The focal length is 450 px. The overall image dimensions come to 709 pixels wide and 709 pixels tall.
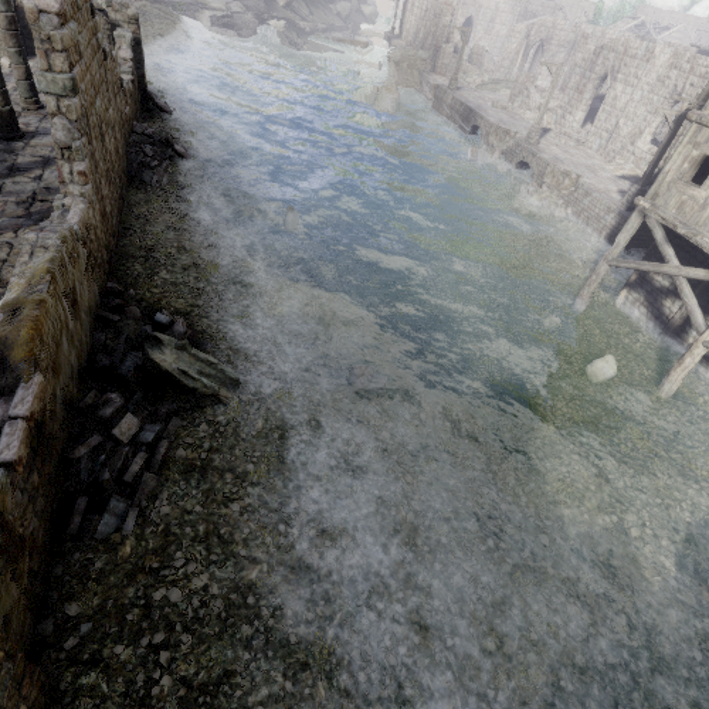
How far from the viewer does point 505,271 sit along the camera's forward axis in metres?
20.5

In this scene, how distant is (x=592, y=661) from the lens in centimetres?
875

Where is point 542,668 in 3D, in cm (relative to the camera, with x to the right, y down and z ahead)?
(343, 572, 849)

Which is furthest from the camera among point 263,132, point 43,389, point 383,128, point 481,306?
point 383,128

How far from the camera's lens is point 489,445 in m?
12.5

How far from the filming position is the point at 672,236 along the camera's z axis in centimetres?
1709

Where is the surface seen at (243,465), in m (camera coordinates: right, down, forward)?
(-2.44, 2.41, 9.98)

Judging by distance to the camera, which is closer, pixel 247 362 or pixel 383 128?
pixel 247 362

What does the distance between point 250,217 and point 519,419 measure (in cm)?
1407

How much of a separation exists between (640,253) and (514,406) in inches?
590

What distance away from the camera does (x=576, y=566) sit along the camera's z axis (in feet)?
33.5

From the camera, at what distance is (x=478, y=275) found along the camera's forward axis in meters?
19.8

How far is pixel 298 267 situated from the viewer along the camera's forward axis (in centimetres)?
1773

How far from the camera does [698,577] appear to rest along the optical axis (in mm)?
10490

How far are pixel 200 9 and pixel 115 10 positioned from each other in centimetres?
4847

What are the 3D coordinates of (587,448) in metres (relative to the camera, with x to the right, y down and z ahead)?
(6.63, 2.65, 13.04)

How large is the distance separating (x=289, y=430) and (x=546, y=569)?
21.3ft

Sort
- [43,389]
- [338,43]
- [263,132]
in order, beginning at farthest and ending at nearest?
[338,43] > [263,132] > [43,389]

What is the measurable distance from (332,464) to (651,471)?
29.4 feet

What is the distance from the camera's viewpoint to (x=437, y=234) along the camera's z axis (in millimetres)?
22420

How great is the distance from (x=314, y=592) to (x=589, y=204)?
80.8ft

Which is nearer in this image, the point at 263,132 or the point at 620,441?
the point at 620,441

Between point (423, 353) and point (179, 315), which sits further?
point (423, 353)
